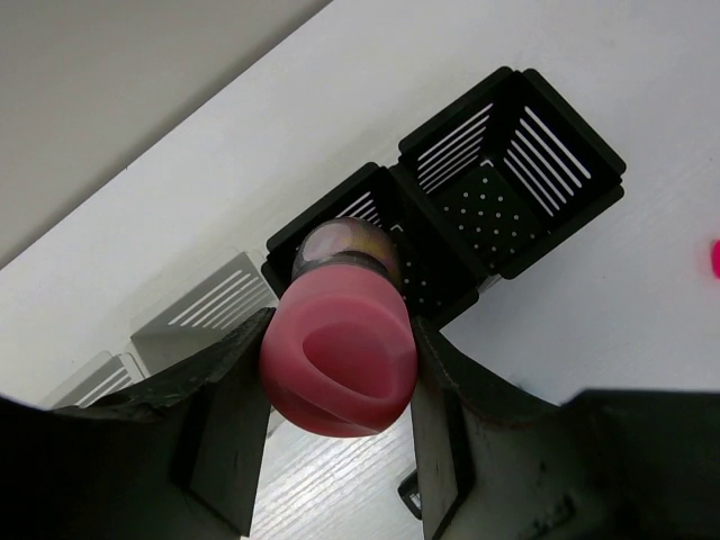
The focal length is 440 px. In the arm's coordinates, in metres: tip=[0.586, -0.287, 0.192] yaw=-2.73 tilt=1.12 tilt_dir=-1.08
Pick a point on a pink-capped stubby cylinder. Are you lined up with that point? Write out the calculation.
Pink-capped stubby cylinder: at (338, 359)
Spot straight below the gripper: (342, 323)
Error right in the picture: about 0.005 m
Error up in the picture: about -0.013 m
Picture right, in the arm's axes = (cos(yaw), sin(yaw)) = (cos(-2.73), sin(-2.73)) = (-0.916, -0.400)
Picture up, in the arm's axes = (-sin(yaw), cos(yaw)) = (0.400, -0.916)
Move = error right * picture right + error up * picture up = 0.005 * (-0.916, -0.400) + (-0.013) * (0.400, -0.916) = (-0.010, 0.010) m
Goal = tip + move = (0.586, -0.287) + (-0.010, 0.010) = (0.576, -0.277) m
Distance to move = sqrt((-0.010)^2 + 0.010^2) = 0.014 m
Lined up (within 0.02 m)? 0.014 < 0.02, so yes
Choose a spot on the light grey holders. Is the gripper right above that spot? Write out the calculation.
Light grey holders: at (203, 309)
Spot straight below the gripper: (342, 323)
Error right in the picture: about -0.100 m
Error up in the picture: about 0.019 m
Picture right, in the arm's axes = (cos(yaw), sin(yaw)) = (cos(-2.73), sin(-2.73)) = (-0.916, -0.400)
Picture up, in the arm's axes = (-sin(yaw), cos(yaw)) = (0.400, -0.916)
Move = error right * picture right + error up * picture up = -0.100 * (-0.916, -0.400) + 0.019 * (0.400, -0.916) = (0.099, 0.023) m
Goal = tip + move = (0.586, -0.287) + (0.099, 0.023) = (0.685, -0.264) m
Distance to move = sqrt(0.099^2 + 0.023^2) = 0.102 m
Lined up (within 0.02 m)? 0.102 >= 0.02, so no
